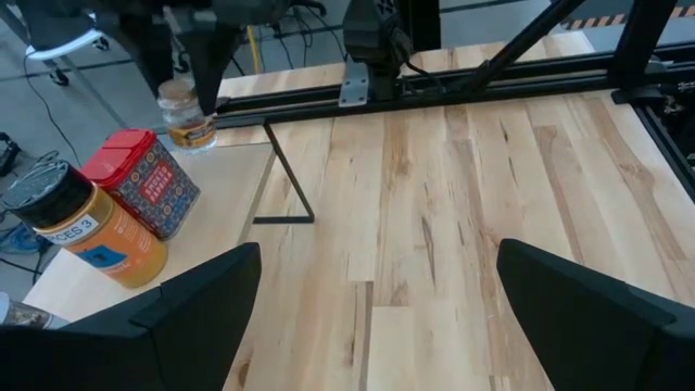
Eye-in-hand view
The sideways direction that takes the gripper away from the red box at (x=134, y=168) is right.
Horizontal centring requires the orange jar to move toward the right.
